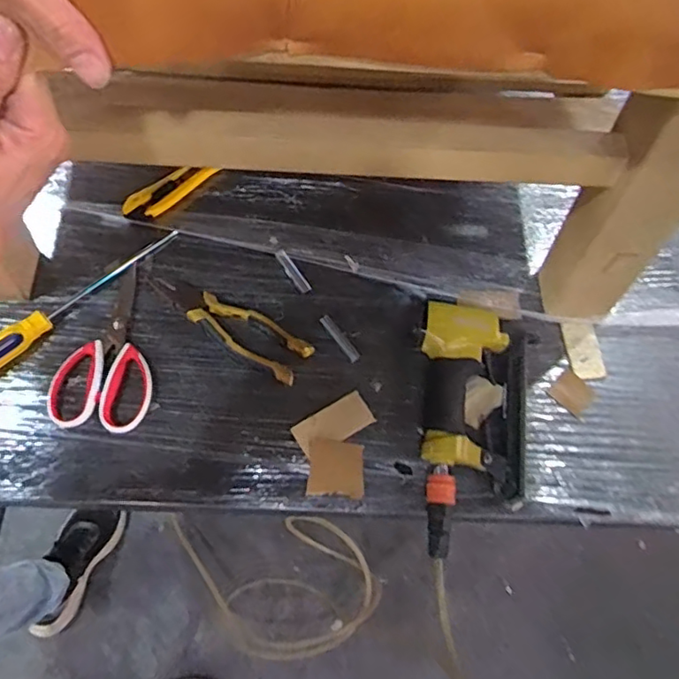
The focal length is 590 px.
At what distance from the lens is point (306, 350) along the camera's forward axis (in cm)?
62.7

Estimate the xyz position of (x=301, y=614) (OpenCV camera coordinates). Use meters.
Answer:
(-0.076, 0.552, 1.182)

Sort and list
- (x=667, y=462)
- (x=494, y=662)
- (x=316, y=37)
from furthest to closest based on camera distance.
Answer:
(x=494, y=662) → (x=667, y=462) → (x=316, y=37)

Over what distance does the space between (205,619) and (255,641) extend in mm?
110

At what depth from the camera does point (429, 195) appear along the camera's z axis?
73.4 centimetres

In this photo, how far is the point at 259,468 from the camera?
23.26 inches

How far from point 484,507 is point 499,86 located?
1.438 ft

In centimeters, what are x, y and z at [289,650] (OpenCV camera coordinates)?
(-9.5, 58.9, 111.4)

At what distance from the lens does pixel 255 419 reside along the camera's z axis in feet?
2.00

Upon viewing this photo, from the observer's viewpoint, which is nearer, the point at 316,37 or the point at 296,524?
the point at 316,37

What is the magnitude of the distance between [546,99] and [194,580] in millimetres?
1080

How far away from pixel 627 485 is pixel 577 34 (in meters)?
0.45

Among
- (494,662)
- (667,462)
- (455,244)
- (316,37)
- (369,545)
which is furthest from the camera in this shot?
(369,545)

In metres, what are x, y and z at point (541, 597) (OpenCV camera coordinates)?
(0.400, 0.510, 1.164)

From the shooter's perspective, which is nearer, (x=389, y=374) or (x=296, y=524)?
(x=389, y=374)

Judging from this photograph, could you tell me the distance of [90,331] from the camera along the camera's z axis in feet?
2.08

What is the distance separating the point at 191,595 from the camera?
47.01 inches

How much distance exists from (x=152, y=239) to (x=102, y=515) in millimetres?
760

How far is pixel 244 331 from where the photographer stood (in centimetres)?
63.7

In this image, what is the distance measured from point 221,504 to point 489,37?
46.0 centimetres

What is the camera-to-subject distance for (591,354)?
65.4cm

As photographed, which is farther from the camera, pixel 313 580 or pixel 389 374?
pixel 313 580

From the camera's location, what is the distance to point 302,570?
1216mm
